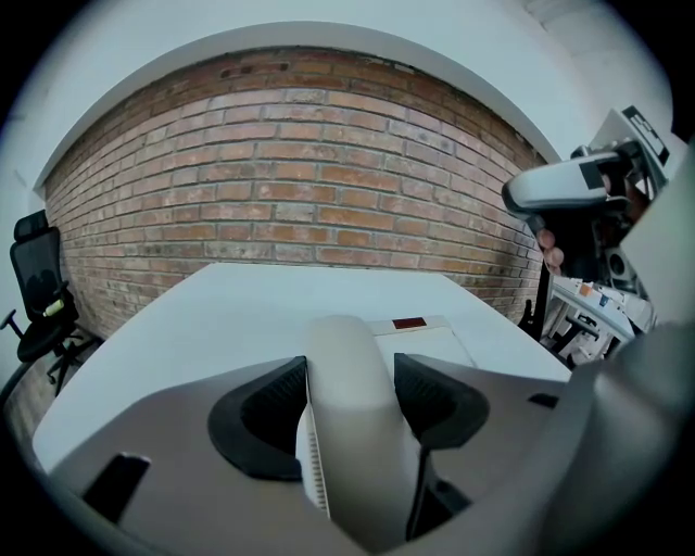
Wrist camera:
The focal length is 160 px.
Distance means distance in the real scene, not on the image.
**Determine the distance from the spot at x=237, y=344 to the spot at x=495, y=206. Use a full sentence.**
The Euclidean distance from the spot at x=237, y=344 to the spot at x=495, y=206 measures 908 millimetres.

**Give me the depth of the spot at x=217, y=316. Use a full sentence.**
The camera sees the spot at x=217, y=316 at a depth of 238 millimetres.

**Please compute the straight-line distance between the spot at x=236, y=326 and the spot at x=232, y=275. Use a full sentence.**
Taking depth into account, the spot at x=236, y=326 and the spot at x=232, y=275 are 217 millimetres apart.

